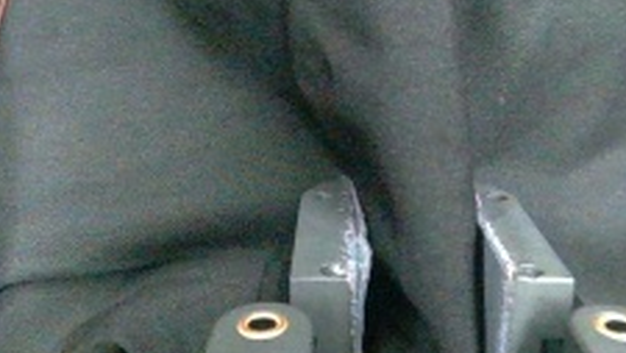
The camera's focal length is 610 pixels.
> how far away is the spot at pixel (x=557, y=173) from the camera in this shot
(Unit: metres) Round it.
About 0.11 metres.
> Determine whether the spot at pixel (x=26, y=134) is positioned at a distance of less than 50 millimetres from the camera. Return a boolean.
false
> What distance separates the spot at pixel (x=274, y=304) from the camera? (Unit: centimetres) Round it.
It's 8 centimetres away.
